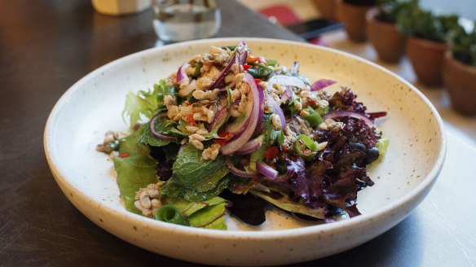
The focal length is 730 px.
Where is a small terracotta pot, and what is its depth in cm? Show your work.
Pixel: (385, 37)
Edge pixels: (368, 10), (398, 60)
Apparent span = √((398 − 368)² + (60 − 10)²) = 58 px
Real span ≈ 9.3 cm
Distance = focal length × real span ÷ apparent span = 730 × 9.3 ÷ 58 = 117.1 cm
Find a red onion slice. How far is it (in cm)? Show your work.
Pixel: (251, 122)
Edge pixels: (233, 152), (253, 78)
Apparent span = √((253 − 233)² + (152 − 78)²) = 77 px
Real span ≈ 5.0 cm
Distance = focal length × real span ÷ apparent span = 730 × 5.0 ÷ 77 = 47.4 cm
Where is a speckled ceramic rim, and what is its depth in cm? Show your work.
Pixel: (235, 233)
Edge pixels: (46, 138), (438, 174)
Apparent span = √((438 − 46)² + (174 − 138)²) = 394 px
Real span ≈ 22.3 cm
Distance = focal length × real span ÷ apparent span = 730 × 22.3 ÷ 394 = 41.3 cm
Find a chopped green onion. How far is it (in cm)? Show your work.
Pixel: (171, 216)
Edge pixels: (156, 211), (189, 223)
Apparent span = √((189 − 156)² + (223 − 211)²) = 35 px
Real span ≈ 2.2 cm
Distance = focal length × real span ÷ apparent span = 730 × 2.2 ÷ 35 = 45.9 cm
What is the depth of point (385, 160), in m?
0.52
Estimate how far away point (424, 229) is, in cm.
47.8
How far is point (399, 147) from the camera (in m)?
0.53
